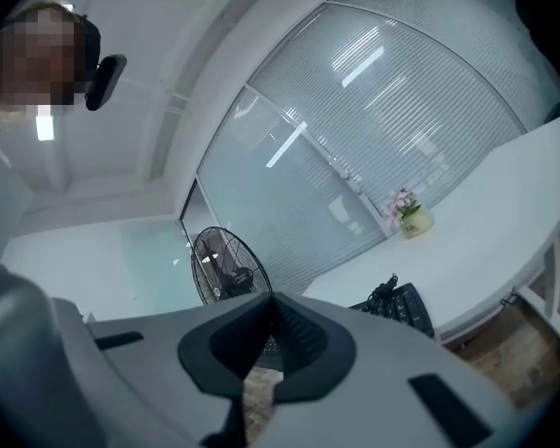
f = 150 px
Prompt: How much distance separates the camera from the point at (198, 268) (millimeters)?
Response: 923 mm

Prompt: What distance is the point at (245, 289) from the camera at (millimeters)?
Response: 831 mm

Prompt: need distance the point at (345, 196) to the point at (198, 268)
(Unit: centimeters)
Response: 103.1 cm

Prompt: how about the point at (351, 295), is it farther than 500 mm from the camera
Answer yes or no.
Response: No

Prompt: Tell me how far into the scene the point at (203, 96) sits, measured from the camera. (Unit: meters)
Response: 1.206 m

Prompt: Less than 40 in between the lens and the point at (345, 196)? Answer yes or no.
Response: Yes

